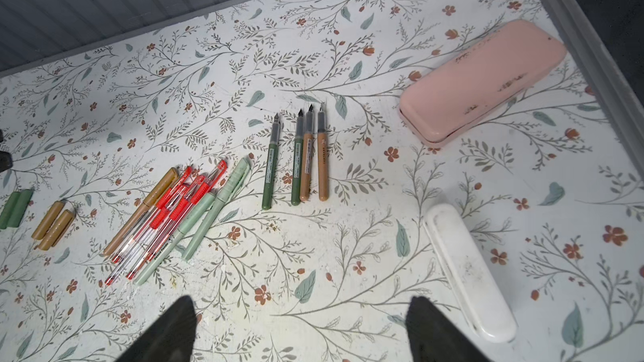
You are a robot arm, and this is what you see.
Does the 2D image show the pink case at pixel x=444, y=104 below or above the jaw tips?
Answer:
Above
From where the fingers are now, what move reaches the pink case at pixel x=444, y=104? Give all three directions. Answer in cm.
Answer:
Right by 14.6 centimetres, up by 0.8 centimetres, forward by 22.1 centimetres
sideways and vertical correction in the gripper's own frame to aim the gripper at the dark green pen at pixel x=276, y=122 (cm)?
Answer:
Left by 4.3 centimetres, down by 3.4 centimetres
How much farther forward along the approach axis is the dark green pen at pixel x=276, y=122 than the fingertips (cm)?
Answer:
28.5 centimetres
